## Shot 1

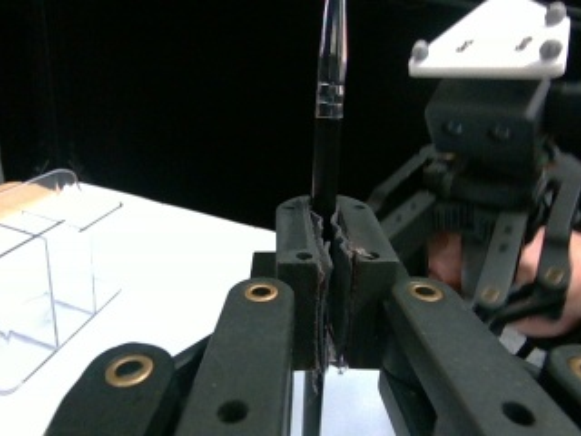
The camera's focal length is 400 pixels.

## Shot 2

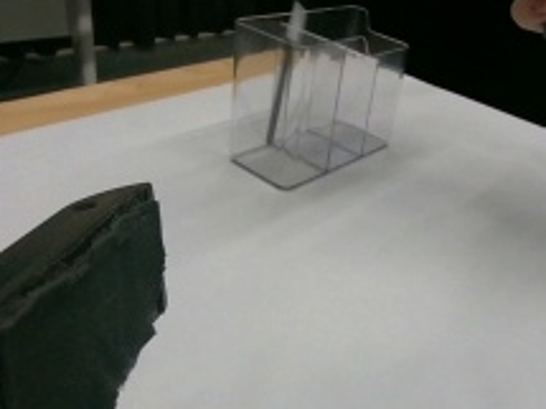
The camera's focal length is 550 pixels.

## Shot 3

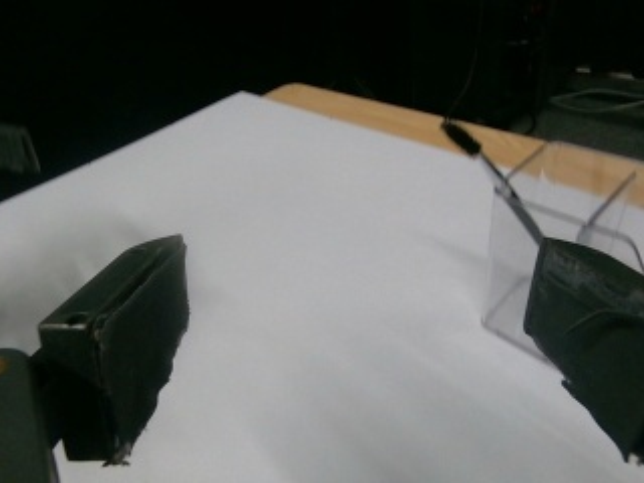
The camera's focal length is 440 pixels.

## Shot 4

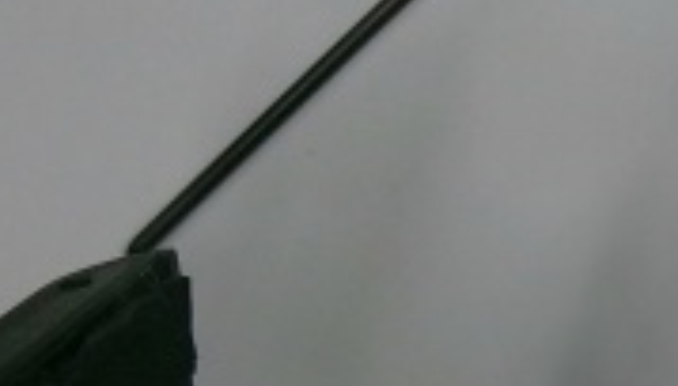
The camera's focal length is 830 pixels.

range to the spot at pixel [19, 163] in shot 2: 15.2 in.
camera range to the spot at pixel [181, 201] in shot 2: 14.3 in.
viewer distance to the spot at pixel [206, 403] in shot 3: 10.4 in.
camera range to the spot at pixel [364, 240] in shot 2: 13.4 in.
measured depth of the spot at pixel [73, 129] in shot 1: 48.2 in.
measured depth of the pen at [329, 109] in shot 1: 3.7 in.
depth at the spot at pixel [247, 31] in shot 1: 37.9 in.
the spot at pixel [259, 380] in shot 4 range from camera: 8.9 in.
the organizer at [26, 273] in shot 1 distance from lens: 9.3 in.
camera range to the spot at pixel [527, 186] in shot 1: 6.6 in.
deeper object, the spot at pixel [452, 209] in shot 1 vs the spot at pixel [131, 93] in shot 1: The spot at pixel [131, 93] in shot 1.
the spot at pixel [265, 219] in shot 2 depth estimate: 13.8 in.
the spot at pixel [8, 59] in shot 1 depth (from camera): 45.1 in.
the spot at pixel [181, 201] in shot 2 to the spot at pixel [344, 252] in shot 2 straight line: 4.3 in.
